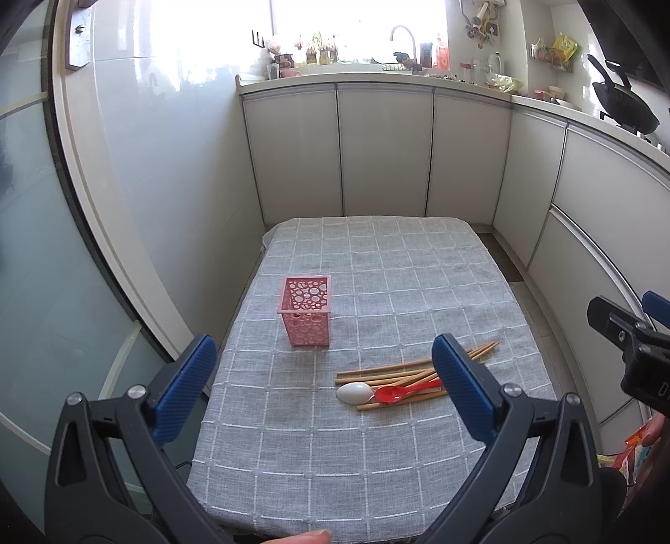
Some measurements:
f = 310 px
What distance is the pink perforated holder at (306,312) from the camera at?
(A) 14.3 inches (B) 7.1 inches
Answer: A
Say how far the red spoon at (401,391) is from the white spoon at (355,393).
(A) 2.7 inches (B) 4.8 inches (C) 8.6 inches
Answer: A
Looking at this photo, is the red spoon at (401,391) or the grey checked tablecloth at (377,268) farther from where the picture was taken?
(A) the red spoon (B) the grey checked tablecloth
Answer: B
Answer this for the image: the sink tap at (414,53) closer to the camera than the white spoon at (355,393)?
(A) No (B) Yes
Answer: A
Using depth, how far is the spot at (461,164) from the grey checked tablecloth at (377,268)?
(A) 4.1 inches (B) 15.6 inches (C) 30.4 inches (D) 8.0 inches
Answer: C
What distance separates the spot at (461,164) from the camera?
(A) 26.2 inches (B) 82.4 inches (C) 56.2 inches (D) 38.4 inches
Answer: D
